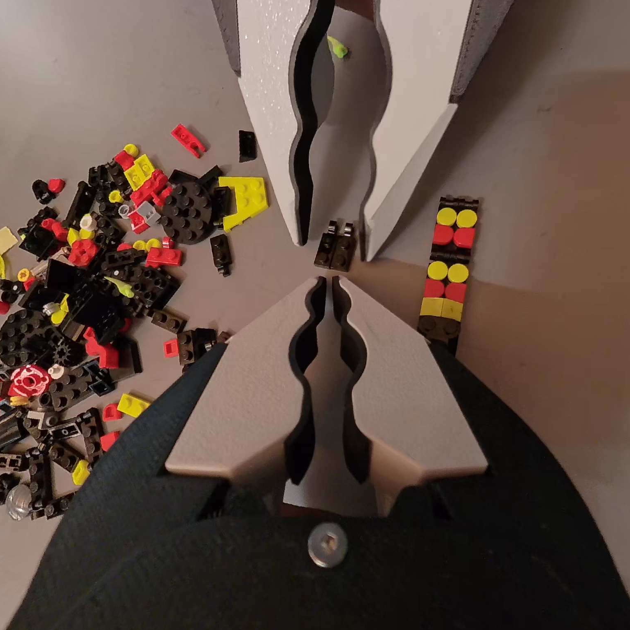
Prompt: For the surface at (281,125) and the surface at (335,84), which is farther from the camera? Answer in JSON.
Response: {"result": "surface at (335,84)"}

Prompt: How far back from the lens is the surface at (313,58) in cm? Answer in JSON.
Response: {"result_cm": 11.7}

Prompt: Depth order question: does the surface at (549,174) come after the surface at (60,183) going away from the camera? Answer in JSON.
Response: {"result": false}

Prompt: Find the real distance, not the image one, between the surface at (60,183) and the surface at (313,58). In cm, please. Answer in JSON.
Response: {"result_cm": 17.5}

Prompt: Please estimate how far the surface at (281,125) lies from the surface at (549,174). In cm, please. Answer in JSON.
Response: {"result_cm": 11.7}

